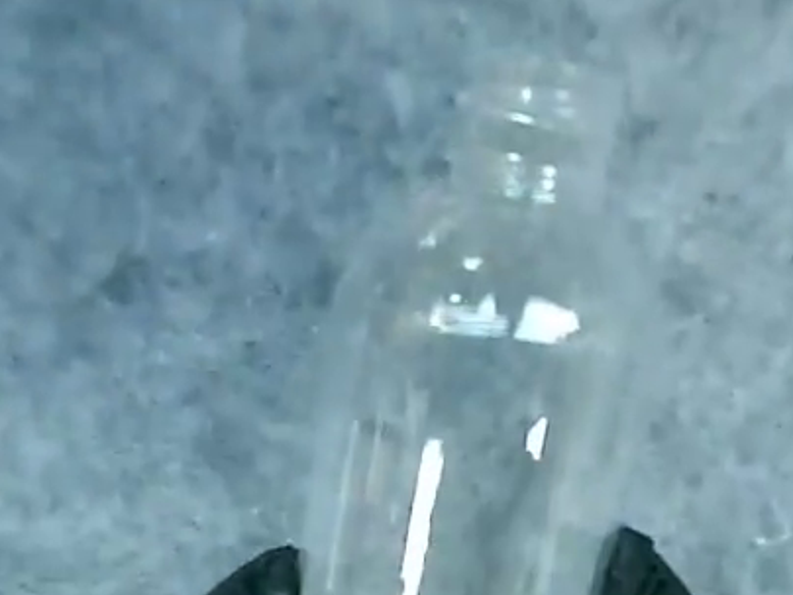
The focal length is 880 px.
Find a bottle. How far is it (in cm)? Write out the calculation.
Position in the image: (462, 482)
Opposite edges: (319, 452), (609, 493)
Span in pixels = √((609 − 319)² + (493 − 452)²) = 293 px
Real span ≈ 4.3 cm
Distance from the camera = focal length × real span / span in pixels = 880 × 4.3 / 293 = 12.9 cm
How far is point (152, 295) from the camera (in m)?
0.127
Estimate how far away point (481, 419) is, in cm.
12.4
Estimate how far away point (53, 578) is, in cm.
14.6
